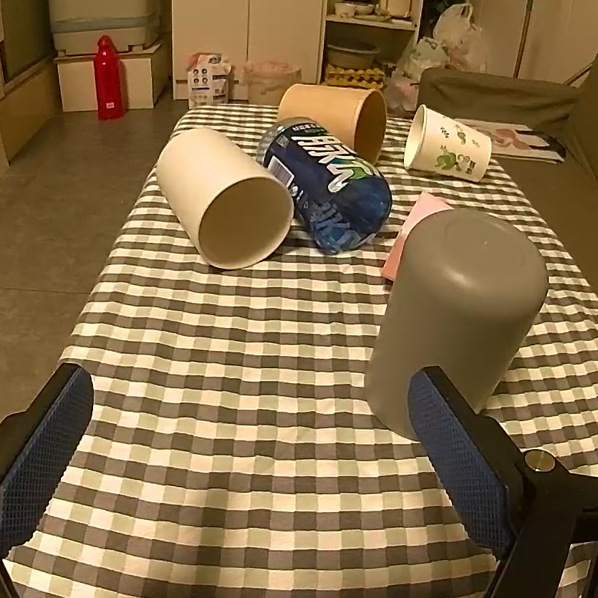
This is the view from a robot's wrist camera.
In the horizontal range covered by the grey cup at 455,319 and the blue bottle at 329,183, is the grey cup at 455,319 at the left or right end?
Right
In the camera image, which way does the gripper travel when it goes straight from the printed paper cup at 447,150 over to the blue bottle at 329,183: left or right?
Left
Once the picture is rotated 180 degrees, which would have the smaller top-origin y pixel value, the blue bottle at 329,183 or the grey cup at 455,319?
The grey cup
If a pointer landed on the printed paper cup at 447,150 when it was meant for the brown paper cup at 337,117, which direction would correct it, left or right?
Left
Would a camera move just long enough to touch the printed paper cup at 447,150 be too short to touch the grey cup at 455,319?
No
